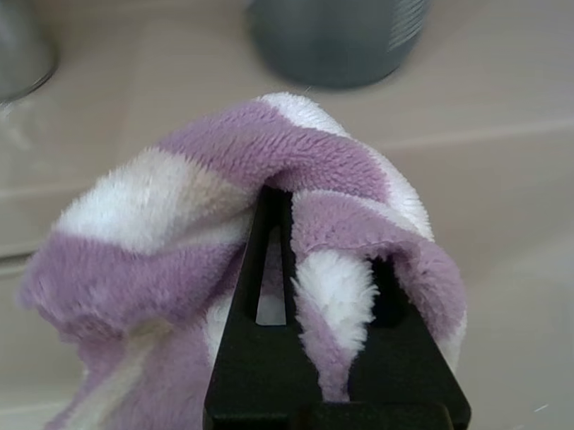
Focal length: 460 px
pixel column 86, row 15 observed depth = 23 centimeters
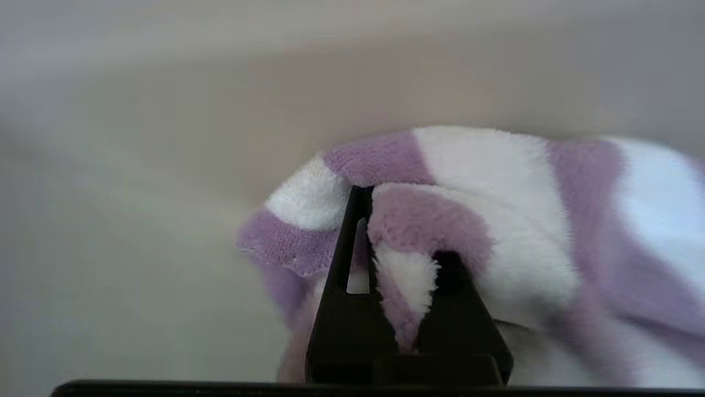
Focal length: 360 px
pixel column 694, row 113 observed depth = 12 centimeters
